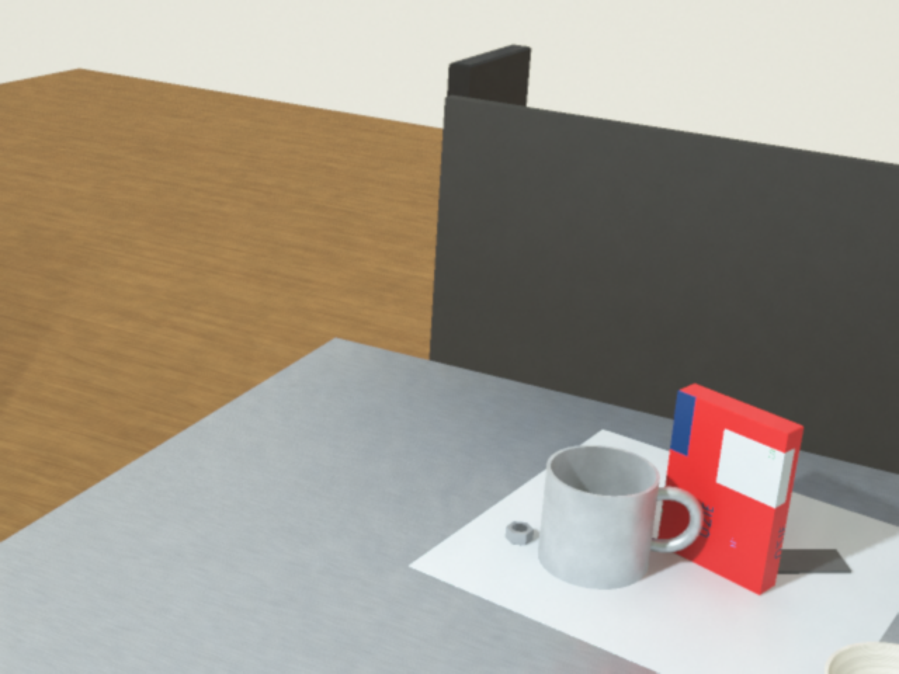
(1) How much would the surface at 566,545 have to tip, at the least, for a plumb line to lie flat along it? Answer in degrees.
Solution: 0 deg
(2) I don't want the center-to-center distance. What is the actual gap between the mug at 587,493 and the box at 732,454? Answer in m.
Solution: 0.006 m
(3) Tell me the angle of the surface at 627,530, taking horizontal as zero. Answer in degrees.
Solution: 90 deg
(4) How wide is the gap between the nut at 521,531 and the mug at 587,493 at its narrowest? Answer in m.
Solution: 0.008 m
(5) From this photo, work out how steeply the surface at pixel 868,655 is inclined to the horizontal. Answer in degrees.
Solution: 47 deg
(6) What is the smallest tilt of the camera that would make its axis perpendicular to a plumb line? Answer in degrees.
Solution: 22 deg
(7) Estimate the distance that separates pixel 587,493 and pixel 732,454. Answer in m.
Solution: 0.113 m
